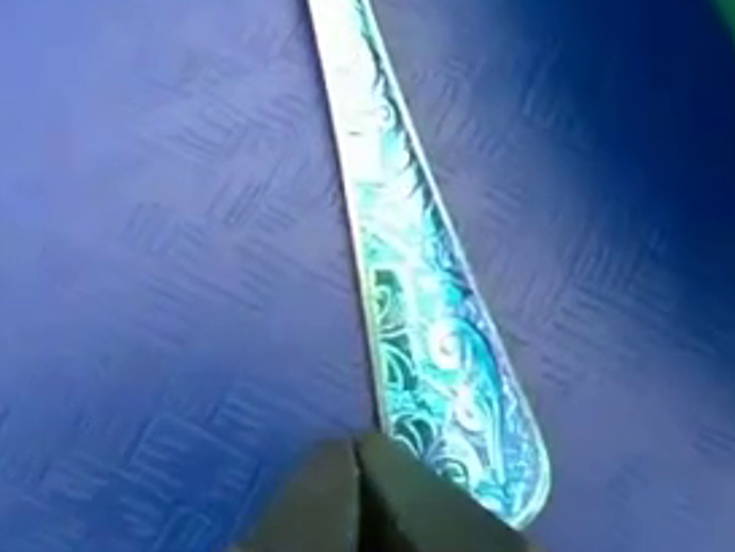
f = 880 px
Query: From the viewpoint of this shot, is the point at (4, 170) under 50 millimeters away? True or false?
Result: false
Query: Can you measure the point at (302, 192) to the point at (267, 416)?
Result: 29 millimeters
Query: What is the distance between the camera and the point at (378, 84)?
Result: 115 millimeters
